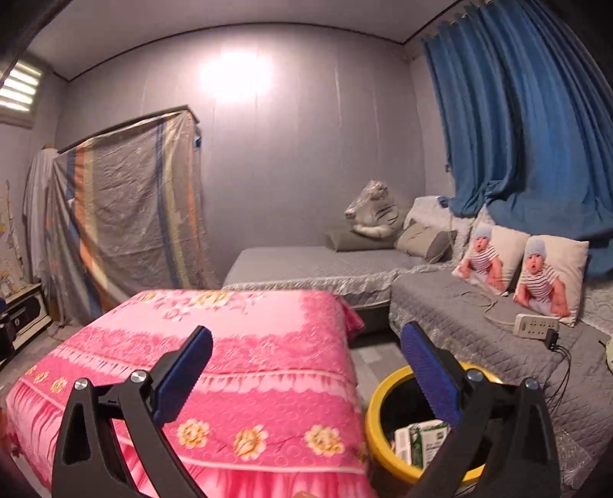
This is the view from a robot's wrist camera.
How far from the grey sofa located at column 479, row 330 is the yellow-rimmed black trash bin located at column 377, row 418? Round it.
approx. 62 centimeters
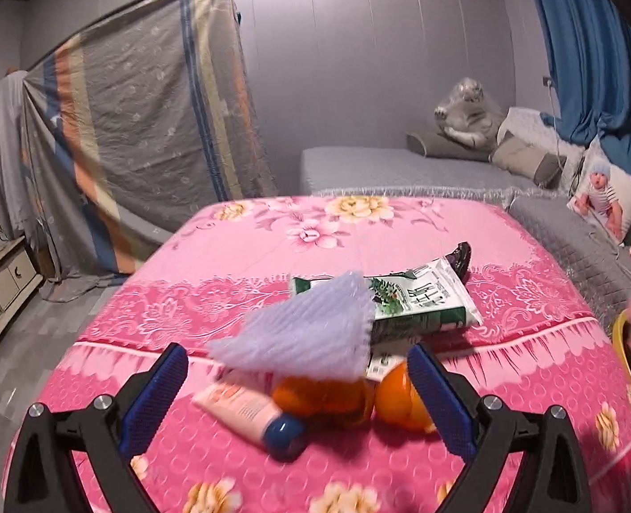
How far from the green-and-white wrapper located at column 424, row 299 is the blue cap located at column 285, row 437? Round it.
approx. 16 centimeters
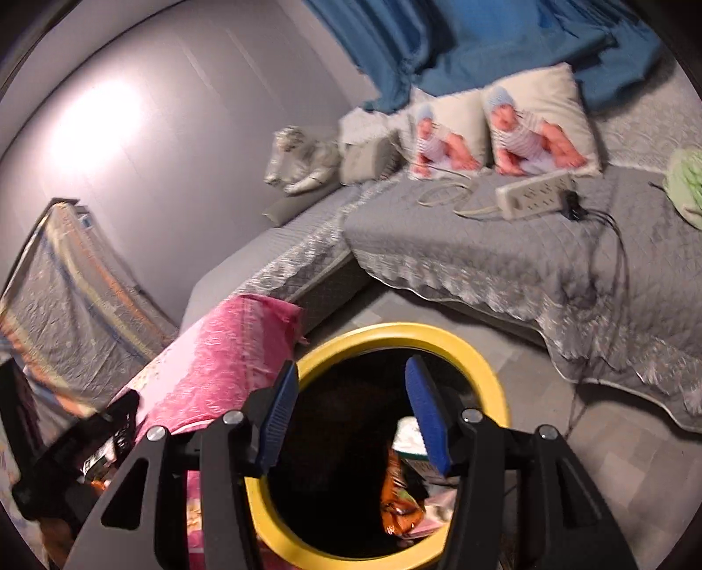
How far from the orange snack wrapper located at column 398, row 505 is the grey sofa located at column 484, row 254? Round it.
approx. 51 centimeters
